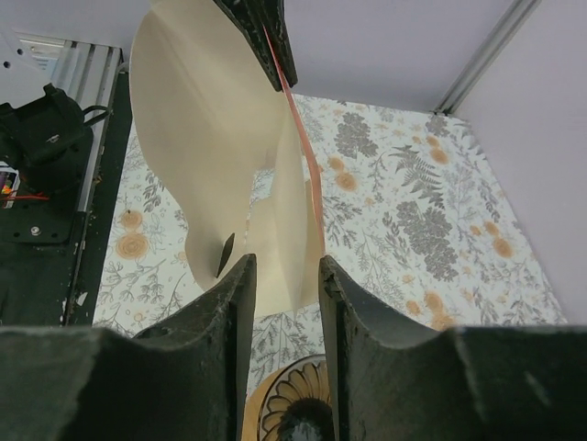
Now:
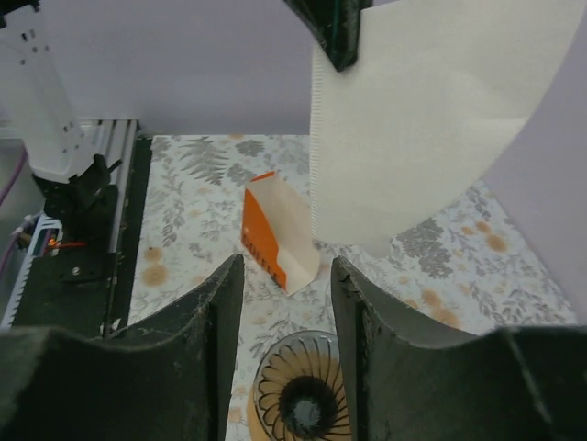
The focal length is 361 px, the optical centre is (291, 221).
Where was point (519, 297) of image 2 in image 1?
[520, 309]
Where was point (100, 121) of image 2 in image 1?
[74, 43]
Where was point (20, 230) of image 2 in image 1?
out of view
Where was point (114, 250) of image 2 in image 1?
[83, 208]
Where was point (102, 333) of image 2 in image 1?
[64, 309]
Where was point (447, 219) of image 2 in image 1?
[456, 215]
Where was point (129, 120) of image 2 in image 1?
[111, 48]
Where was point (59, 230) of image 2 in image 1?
[16, 175]
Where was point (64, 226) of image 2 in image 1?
[20, 172]
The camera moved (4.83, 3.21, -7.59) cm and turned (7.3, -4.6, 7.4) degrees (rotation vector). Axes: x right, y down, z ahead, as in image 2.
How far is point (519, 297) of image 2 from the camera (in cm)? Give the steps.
Match in image 1: (520, 309)
Lens distortion: small
Corrected for the turn = (520, 309) rotated by (-7.3, 4.6, -7.4) degrees = (586, 331)
Shift in x = 586 − 519 = 67 px
Pixels from centre = 586 − 291 = 295 px
Depth = (focal length × move right − pixels from centre × move ahead) / shift = (361 × 4.83 − 295 × (-7.59)) / 67 = (1743.63 − (-2239.05)) / 67 = 3982.68 / 67 = 59.4 cm
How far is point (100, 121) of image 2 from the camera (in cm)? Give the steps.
Match in image 1: (74, 43)
Lens distortion: small
Corrected for the turn = (74, 43) rotated by (-7.3, 4.6, -7.4) degrees = (104, 128)
Shift in y = 128 − 121 = 7 px, too small to triangulate
Depth by eye ≈ 77.2 cm
